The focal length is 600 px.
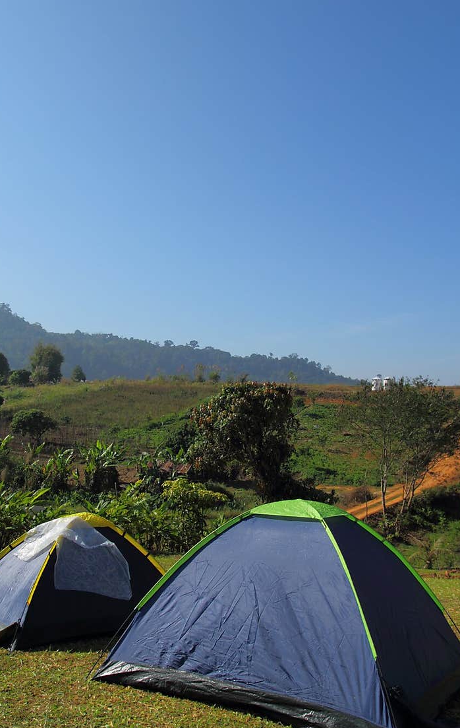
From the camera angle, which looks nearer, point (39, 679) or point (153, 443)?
point (39, 679)

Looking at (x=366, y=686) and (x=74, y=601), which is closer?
(x=366, y=686)

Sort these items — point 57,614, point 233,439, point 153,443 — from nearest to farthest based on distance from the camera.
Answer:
point 57,614, point 233,439, point 153,443

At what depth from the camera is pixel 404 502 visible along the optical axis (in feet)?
82.0

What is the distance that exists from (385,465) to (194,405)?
2266 cm

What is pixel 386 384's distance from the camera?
24.6 metres

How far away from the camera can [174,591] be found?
6.03 m

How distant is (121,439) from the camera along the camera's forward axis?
35.8 m

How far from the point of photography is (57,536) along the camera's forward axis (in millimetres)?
7263

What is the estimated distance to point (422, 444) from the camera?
2339 centimetres

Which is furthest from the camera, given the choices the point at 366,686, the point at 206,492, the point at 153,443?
the point at 153,443

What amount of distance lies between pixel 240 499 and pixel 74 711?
1734 centimetres

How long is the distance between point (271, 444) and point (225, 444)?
5.92ft

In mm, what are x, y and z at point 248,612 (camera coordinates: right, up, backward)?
(168, -2320, -5509)

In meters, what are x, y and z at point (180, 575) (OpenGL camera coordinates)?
(-0.52, -2.20, -6.16)

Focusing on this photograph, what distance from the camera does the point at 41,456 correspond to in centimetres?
2715

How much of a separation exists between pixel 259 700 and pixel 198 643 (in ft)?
2.49

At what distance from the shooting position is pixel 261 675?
204 inches

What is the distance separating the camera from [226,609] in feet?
18.4

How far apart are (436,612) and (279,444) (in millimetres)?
16938

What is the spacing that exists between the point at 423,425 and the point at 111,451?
39.0ft

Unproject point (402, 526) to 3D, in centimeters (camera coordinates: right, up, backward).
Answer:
(687, -647, -2372)

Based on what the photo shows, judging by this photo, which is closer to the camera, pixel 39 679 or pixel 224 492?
pixel 39 679
